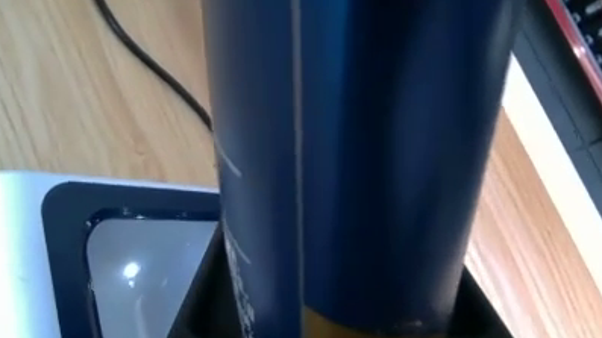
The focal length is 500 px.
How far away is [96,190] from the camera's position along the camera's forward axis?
0.523ft

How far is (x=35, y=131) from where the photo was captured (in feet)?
0.762

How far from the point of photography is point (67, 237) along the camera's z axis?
0.470ft

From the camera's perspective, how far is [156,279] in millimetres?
163

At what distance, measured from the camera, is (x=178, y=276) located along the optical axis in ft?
0.556

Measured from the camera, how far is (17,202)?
13.6 centimetres
